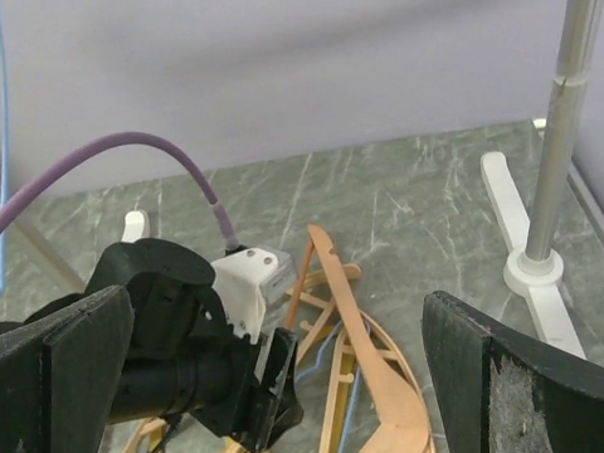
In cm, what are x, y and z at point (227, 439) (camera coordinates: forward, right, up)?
(48.7, -7.5, -21.3)

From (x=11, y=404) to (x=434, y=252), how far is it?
55.7 centimetres

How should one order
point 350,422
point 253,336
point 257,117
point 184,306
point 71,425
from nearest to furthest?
point 71,425
point 184,306
point 253,336
point 350,422
point 257,117

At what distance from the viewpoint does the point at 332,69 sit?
0.67 meters

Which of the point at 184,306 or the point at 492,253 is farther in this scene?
the point at 492,253

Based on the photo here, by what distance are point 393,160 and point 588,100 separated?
268 mm

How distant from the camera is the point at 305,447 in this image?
475 mm

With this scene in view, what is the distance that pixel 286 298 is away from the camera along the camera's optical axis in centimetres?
59.2

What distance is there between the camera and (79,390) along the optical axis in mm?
113

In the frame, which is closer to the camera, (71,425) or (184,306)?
(71,425)

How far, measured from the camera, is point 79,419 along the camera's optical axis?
0.11m

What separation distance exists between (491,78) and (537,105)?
0.09m

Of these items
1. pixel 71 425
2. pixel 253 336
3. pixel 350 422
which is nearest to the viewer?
pixel 71 425

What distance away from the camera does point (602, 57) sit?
619 millimetres

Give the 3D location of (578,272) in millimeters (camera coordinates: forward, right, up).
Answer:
(550, 307, -51)

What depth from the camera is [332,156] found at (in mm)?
748

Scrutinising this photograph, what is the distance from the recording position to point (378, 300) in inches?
22.48

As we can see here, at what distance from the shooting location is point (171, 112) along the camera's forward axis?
714mm

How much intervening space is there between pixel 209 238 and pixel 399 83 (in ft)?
1.11

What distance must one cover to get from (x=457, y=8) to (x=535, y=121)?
0.22 meters

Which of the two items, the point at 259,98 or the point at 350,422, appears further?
the point at 259,98

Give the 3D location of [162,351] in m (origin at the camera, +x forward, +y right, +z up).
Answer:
(0.323, -0.092, -0.083)

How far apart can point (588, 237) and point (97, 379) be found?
1.961ft
